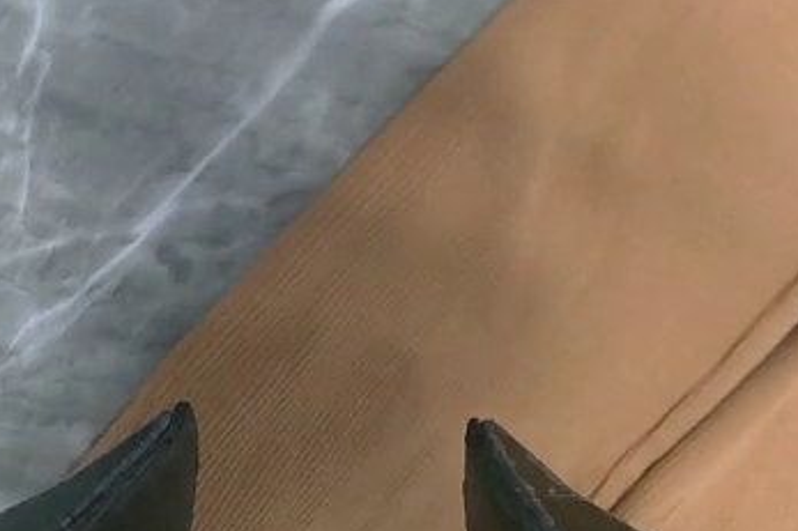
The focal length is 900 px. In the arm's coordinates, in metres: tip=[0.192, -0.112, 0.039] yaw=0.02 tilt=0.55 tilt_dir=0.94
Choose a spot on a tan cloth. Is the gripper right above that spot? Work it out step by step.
Tan cloth: at (748, 201)
Going straight down, the gripper lands at: (283, 357)
Error right in the image ≈ 0.102 m
Error up in the image ≈ 0.022 m
Image right, in the arm's axes = (cos(yaw), sin(yaw)) = (cos(0.02), sin(0.02)) = (1.000, 0.020)
Image up, in the arm's axes = (-sin(yaw), cos(yaw)) = (-0.020, 1.000)
Move = error right · image right + error up · image up = 0.102 · (1.000, 0.020) + 0.022 · (-0.020, 1.000) = (0.102, 0.024) m
New position = tip + move = (0.192, -0.112) + (0.102, 0.024) = (0.294, -0.088) m
Distance to move = √(0.102² + 0.024²) = 0.105 m
Lined up (within 0.02 m)? 0.105 ≥ 0.02, so no
